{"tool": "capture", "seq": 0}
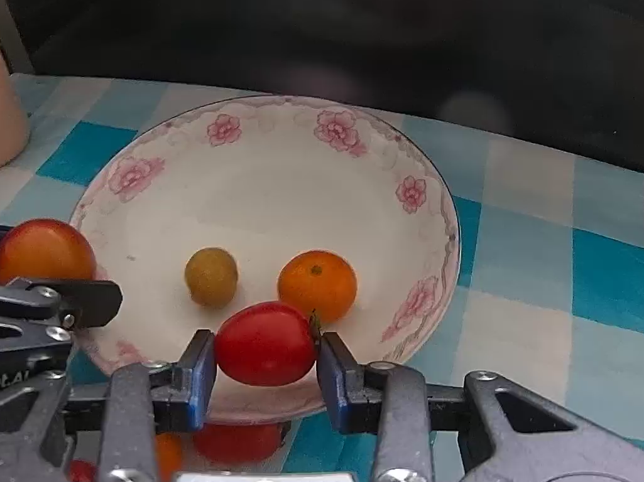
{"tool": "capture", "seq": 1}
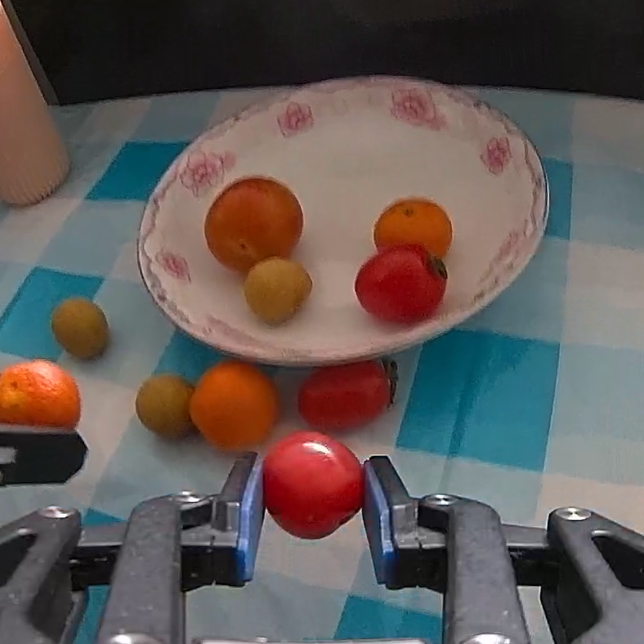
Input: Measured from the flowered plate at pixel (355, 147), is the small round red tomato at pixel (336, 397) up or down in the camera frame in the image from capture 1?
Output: down
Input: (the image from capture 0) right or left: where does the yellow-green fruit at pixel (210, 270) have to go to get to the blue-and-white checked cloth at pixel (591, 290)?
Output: right
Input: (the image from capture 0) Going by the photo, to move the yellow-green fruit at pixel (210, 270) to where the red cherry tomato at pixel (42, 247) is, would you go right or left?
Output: left
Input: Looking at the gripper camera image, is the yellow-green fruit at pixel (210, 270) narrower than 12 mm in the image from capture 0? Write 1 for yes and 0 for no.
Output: 0
